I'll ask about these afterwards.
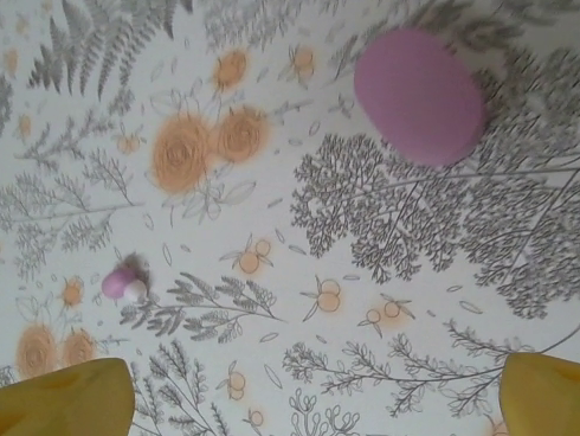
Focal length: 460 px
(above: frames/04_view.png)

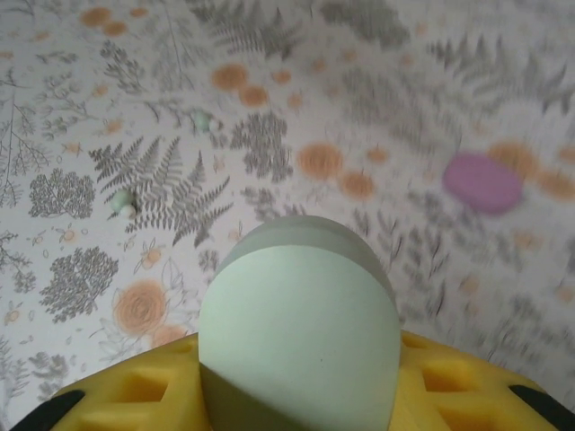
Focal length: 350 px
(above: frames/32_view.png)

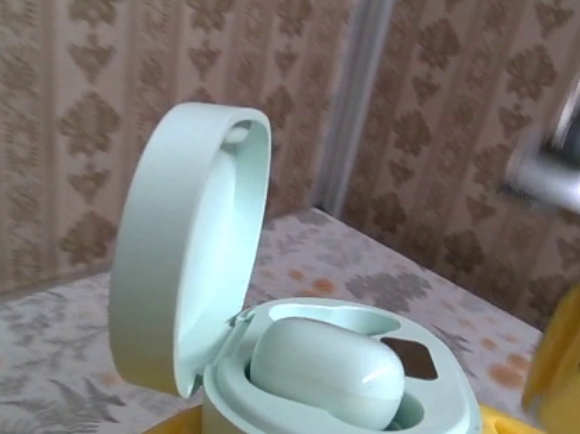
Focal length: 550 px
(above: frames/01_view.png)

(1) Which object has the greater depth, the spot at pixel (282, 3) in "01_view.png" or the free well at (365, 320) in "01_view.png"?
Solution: the spot at pixel (282, 3) in "01_view.png"
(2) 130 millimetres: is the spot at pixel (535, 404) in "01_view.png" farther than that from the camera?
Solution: yes
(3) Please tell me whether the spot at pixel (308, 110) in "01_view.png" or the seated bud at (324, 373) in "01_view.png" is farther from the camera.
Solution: the spot at pixel (308, 110) in "01_view.png"
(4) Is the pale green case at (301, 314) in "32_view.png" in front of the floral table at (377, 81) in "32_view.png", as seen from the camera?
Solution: yes
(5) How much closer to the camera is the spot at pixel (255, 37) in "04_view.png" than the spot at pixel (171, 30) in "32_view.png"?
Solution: 173 millimetres
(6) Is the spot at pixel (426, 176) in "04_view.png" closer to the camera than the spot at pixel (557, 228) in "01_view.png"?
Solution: yes
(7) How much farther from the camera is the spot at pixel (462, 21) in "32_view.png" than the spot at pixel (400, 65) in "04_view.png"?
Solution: 223 millimetres
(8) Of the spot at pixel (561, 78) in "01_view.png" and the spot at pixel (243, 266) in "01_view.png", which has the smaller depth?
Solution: the spot at pixel (243, 266) in "01_view.png"
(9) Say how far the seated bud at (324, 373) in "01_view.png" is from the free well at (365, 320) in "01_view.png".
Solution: ~38 millimetres
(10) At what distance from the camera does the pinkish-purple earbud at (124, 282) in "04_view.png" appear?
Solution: ~266 millimetres
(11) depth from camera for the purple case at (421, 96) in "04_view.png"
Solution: ~177 millimetres
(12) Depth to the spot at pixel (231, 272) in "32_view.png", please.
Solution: ~64 millimetres
